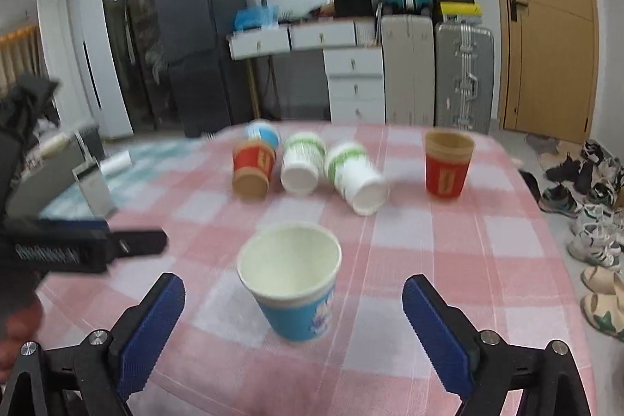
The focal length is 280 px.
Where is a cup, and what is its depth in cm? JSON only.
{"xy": [289, 265], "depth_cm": 22.8}
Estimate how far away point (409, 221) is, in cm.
34.2
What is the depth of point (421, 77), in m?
1.471
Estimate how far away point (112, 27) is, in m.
2.050
